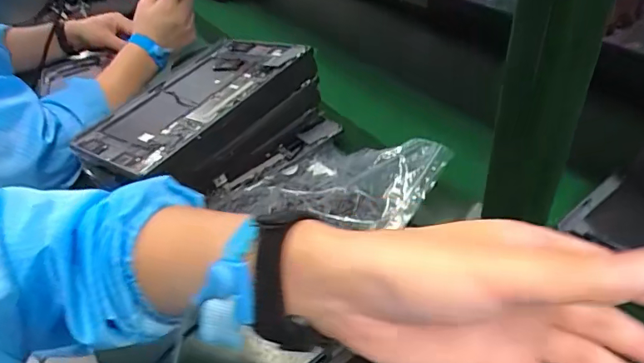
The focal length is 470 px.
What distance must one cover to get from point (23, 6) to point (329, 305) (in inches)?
33.45

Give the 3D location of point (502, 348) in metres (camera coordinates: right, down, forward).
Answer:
(0.077, 0.071, 0.199)

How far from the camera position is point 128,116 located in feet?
1.739

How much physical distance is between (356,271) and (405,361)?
0.048m

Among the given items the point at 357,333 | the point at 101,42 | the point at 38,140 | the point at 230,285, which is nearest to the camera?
the point at 357,333

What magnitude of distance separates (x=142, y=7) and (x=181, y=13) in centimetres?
6.1

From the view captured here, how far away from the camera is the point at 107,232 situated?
0.283 metres

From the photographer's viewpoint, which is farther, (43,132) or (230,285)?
(43,132)

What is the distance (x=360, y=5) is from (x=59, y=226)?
875mm

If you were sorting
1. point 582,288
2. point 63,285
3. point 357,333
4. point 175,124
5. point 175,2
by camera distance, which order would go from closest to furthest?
point 582,288, point 357,333, point 63,285, point 175,124, point 175,2

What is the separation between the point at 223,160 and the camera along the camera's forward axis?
50.9 centimetres

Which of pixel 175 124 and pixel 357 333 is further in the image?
pixel 175 124

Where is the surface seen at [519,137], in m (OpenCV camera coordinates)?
(0.157, -0.035, 0.371)

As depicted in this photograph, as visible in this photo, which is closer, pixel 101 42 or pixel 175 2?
pixel 175 2

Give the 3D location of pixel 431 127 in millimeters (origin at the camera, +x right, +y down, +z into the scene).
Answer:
(161, -79, 687)

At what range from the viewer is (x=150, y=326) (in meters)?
0.307

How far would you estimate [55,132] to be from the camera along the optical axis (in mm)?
565

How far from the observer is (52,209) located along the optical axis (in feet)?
0.938

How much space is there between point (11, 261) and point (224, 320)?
0.421 ft

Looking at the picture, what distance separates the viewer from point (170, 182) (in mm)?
330

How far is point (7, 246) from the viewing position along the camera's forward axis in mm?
262

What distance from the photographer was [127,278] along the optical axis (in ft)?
0.936

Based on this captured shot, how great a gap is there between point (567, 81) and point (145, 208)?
28.0 cm
